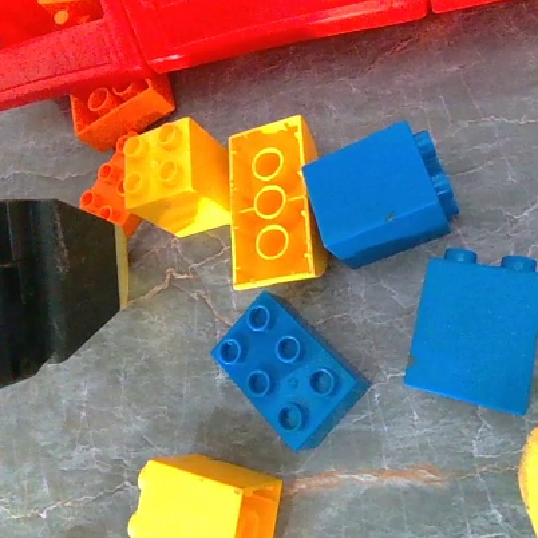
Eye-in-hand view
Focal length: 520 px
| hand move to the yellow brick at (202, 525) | left 18 millimeters, down 76 millimeters, forward 42 millimeters |
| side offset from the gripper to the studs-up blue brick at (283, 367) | right 9 millimeters |
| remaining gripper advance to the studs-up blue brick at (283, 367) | 77 millimeters |
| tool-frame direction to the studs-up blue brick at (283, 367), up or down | down |
